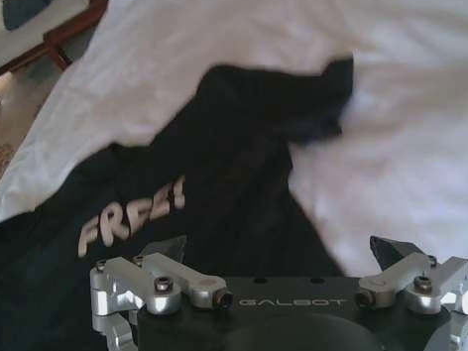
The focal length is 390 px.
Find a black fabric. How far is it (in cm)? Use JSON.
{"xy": [21, 8], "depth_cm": 328.4}
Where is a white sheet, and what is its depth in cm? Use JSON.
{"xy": [455, 8], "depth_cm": 48.7}
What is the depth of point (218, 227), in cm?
42.9
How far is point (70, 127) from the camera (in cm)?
81.6
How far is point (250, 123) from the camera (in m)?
0.527
